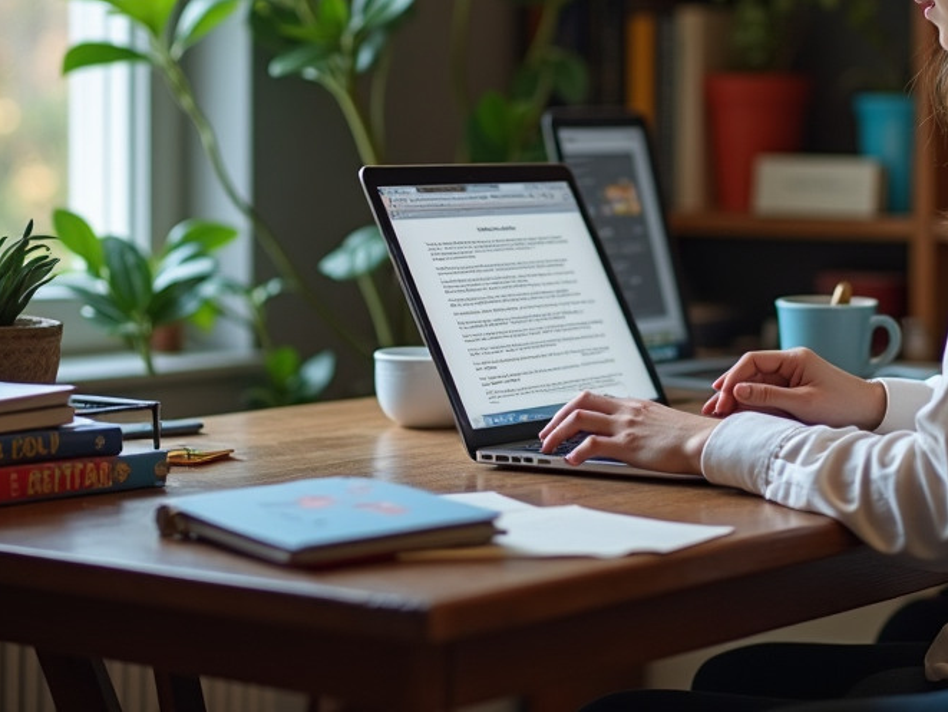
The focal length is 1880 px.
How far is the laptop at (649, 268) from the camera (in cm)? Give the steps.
Endpoints: (560, 109), (705, 396)
Real span: about 37.7 cm
Apparent span = sqrt((705 - 560)^2 + (396 - 109)^2) = 322 px
Depth = focal length * real span / apparent span = 1880 * 37.7 / 322 = 220.1 cm
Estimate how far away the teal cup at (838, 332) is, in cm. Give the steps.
Endpoints: (779, 335), (902, 338)
Real span: about 12.5 cm
Apparent span = sqrt((902 - 779)^2 + (338 - 335)^2) = 123 px
Depth = focal length * real span / apparent span = 1880 * 12.5 / 123 = 191.1 cm
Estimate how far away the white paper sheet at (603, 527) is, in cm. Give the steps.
Endpoints: (437, 553), (732, 529)
Real span: about 20.4 cm
Apparent span = sqrt((732 - 437)^2 + (553 - 529)^2) = 296 px
Depth = focal length * real span / apparent span = 1880 * 20.4 / 296 = 129.6 cm
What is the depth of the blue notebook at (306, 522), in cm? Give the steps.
Endpoints: (162, 535), (452, 498)
Real span: about 19.3 cm
Apparent span = sqrt((452 - 162)^2 + (535 - 498)^2) = 292 px
Depth = focal length * real span / apparent span = 1880 * 19.3 / 292 = 124.3 cm
